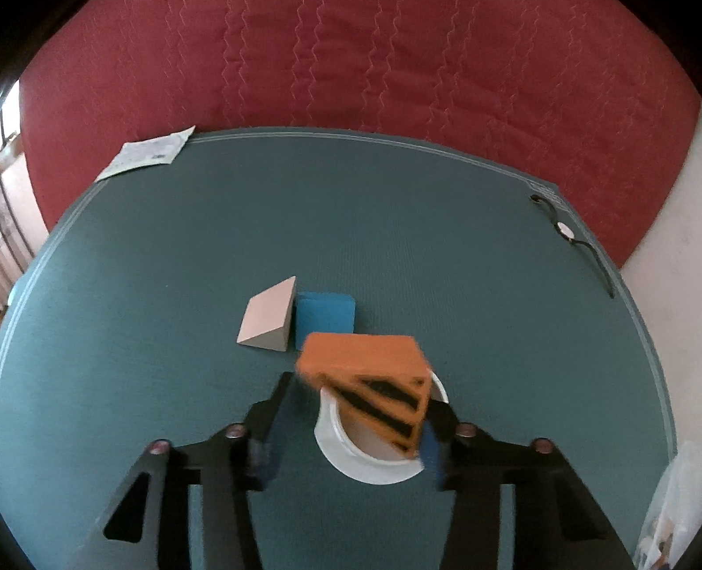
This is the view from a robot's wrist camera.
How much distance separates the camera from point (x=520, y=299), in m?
0.184
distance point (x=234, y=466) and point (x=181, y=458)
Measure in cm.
2.0
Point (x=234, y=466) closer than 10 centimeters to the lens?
Yes
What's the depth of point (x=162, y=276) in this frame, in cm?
15.6
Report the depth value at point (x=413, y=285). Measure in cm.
17.7
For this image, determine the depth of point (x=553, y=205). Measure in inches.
13.0
